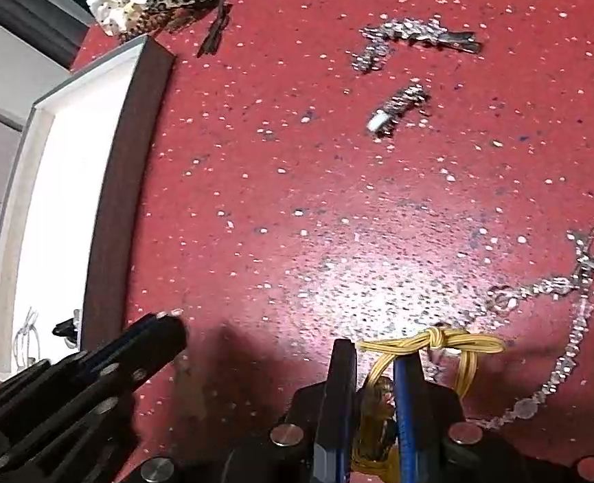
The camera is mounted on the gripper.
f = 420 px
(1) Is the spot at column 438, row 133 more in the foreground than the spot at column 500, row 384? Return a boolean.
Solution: false
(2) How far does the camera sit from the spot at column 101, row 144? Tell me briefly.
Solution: 33.7 centimeters, roughly.
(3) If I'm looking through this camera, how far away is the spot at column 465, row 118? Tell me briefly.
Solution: The camera is 19.5 centimeters from the spot at column 465, row 118.
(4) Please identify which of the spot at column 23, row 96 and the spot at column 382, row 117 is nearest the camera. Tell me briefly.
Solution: Closer: the spot at column 382, row 117
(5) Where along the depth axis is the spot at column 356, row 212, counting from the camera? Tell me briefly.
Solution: Roughly 21.0 centimeters.
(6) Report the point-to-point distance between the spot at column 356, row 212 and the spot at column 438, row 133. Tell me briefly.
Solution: About 5.8 centimeters.
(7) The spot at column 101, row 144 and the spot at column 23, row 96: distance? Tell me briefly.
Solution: About 140.9 centimeters apart.
